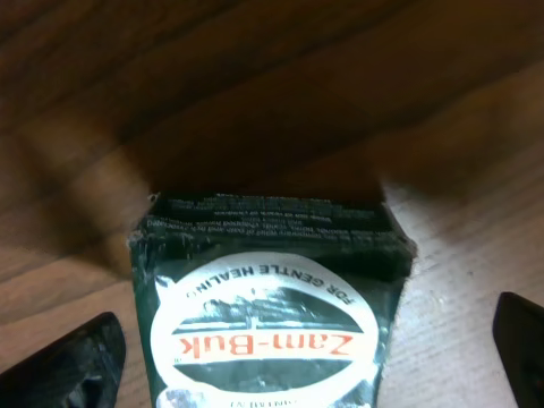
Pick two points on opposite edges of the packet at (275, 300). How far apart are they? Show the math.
Actual size ~ 6.0 cm
Endpoints: (136, 300), (398, 300)
Size in pixels = 398 - 136 = 262 px
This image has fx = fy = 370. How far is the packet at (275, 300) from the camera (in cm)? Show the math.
Distance from the camera = focal length * actual size / size in pixels = 370 * 6.0 / 262 = 8.5 cm
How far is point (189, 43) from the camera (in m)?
0.086
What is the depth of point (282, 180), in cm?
10.1
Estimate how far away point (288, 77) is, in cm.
9.0
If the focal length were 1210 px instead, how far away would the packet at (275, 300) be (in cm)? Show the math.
Distance from the camera = focal length * actual size / size in pixels = 1210 * 6.0 / 262 = 27.7 cm
